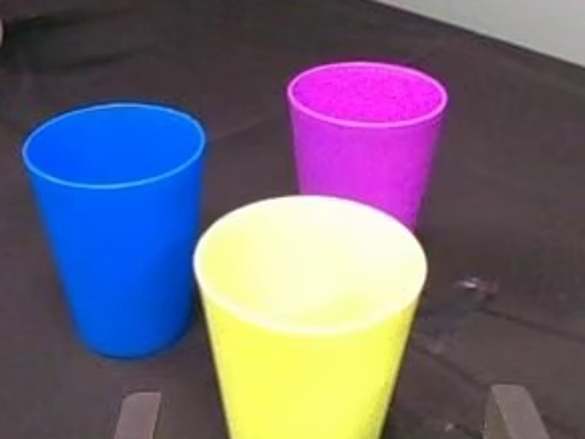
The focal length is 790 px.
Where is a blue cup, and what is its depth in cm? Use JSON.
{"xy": [115, 224], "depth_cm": 25.9}
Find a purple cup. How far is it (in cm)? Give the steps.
Position in the image: (368, 139)
Opposite edges: (291, 118), (435, 154)
Size in the image = √((435 - 291)² + (154 - 118)²) = 148 px
Actual size ≈ 5.9 cm
Depth = focal length × actual size / size in the image = 790 × 5.9 / 148 = 31.5 cm
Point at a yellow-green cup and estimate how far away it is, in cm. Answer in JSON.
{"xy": [308, 355], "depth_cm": 19.4}
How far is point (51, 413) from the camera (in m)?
0.275
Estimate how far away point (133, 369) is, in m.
0.295
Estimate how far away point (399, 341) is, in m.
0.208
